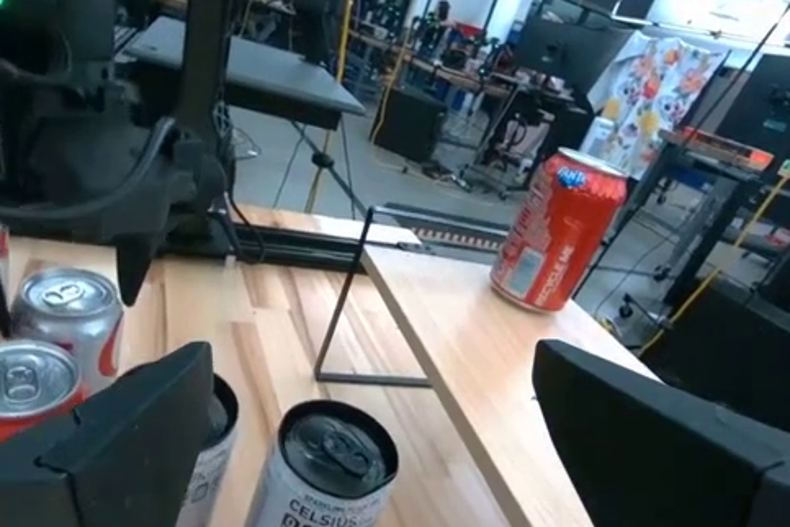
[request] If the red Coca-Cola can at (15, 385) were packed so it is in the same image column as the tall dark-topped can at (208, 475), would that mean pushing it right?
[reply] yes
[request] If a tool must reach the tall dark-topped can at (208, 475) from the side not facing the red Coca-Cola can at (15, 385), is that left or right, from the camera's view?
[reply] right
